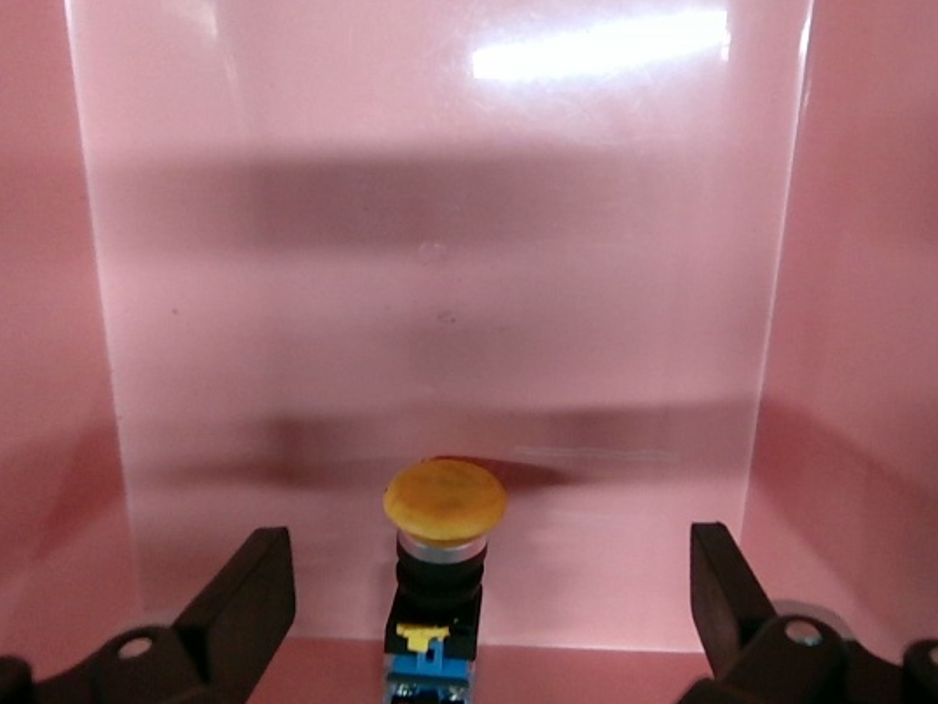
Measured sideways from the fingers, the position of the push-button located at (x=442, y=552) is 0.017 m left.
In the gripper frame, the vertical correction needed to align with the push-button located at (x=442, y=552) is 0.025 m down.
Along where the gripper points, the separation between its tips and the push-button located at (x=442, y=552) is 0.039 m.
